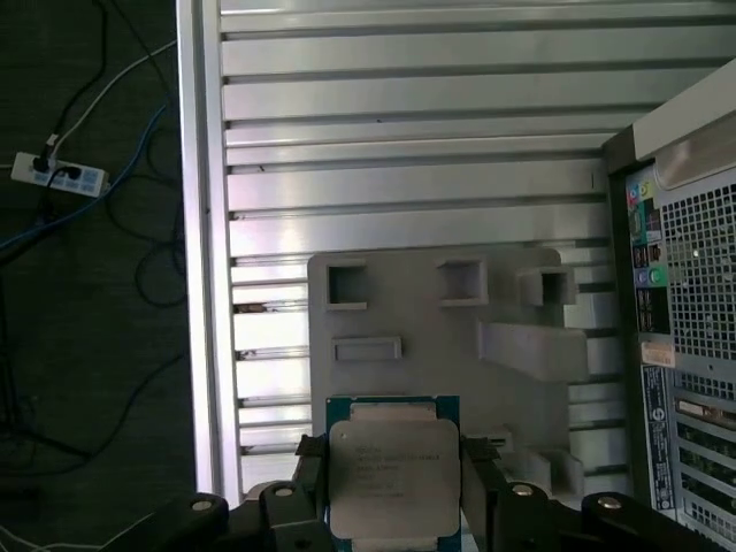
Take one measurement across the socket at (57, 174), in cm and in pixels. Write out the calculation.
Real size ~ 24.2 cm
Opposite edges: (14, 165), (107, 185)
Size in pixels = sqrt((107 - 14)**2 + (185 - 165)**2) = 95 px
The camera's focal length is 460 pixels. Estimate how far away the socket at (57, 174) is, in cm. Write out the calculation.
Depth = focal length * real size / size in pixels = 460 * 24.2 / 95 = 117.2 cm
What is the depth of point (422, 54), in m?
0.402
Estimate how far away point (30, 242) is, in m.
1.144
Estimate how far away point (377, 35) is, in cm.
40.2
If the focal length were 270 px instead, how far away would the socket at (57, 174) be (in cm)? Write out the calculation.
Depth = focal length * real size / size in pixels = 270 * 24.2 / 95 = 68.8 cm
